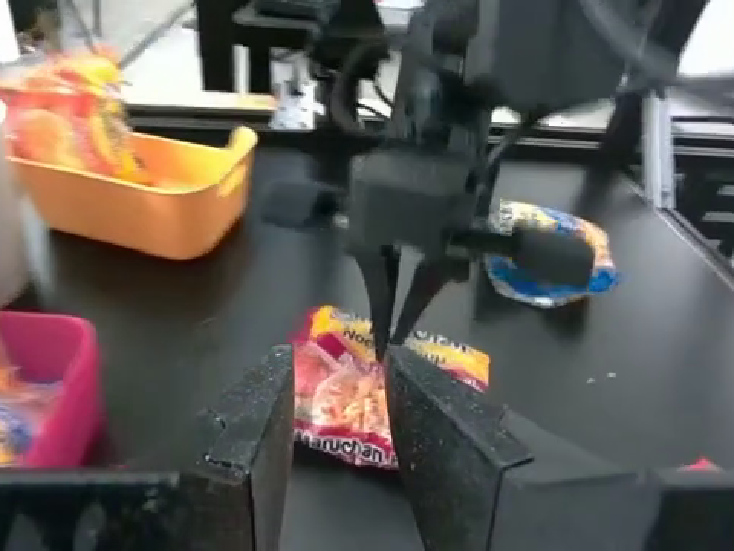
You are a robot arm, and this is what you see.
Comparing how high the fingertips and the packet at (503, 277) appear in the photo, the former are lower.
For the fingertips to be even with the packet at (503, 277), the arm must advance 29 centimetres.
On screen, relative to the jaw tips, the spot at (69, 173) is higher.
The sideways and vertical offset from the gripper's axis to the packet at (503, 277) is 16 centimetres right and 8 centimetres down.
